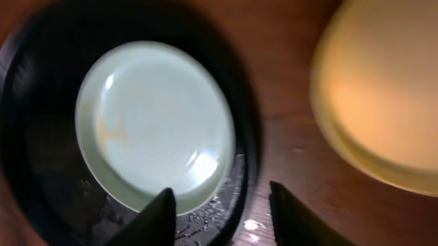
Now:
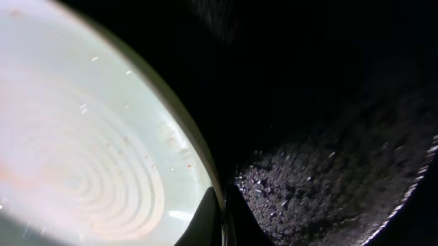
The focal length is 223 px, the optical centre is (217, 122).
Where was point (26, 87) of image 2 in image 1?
[106, 126]
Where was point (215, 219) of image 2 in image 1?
on the gripper
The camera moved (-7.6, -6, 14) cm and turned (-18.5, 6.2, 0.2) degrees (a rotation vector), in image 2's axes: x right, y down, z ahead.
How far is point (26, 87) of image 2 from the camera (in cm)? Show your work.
Match in image 1: (106, 126)
Lens distortion: small
Corrected for the turn = (106, 126) rotated by (18.5, -6.2, -0.2) degrees = (67, 50)
Shift in x = 67 − 26 = 41 px
Pixels from centre = 67 − 217 = -150 px
Depth = (focal length × move right − pixels from centre × move ahead) / shift = (223 × (-7.6) − (-150) × 14) / 41 = (-1694.8 − (-2100)) / 41 = 405.2 / 41 = 9.9 cm
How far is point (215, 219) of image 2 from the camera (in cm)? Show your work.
Match in image 1: it moves with the camera, so can't triangulate
Depth by eye ≈ 6.7 cm
